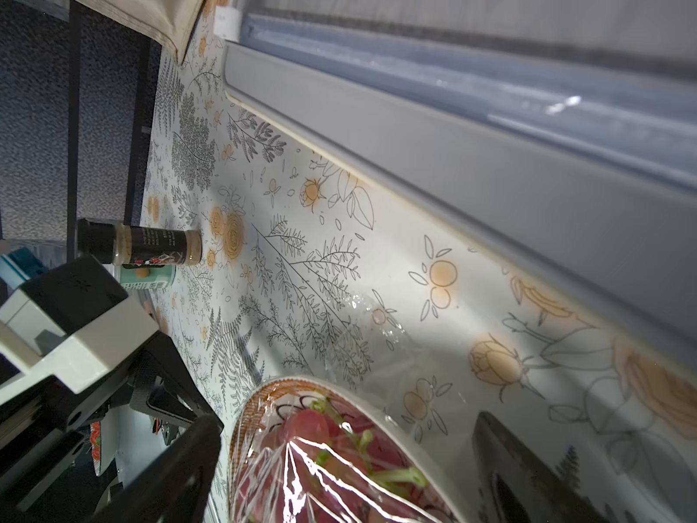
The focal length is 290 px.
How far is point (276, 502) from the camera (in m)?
0.137
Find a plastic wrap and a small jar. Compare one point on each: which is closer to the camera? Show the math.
Plastic wrap: pixel (317, 462), depth ≈ 12.3 cm
Small jar: pixel (129, 246), depth ≈ 29.1 cm
Comparison: 12.3 < 29.1
Closer to the camera: plastic wrap
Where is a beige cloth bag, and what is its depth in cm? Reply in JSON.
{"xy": [164, 20], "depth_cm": 35.4}
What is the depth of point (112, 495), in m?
0.533
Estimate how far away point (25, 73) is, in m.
0.425
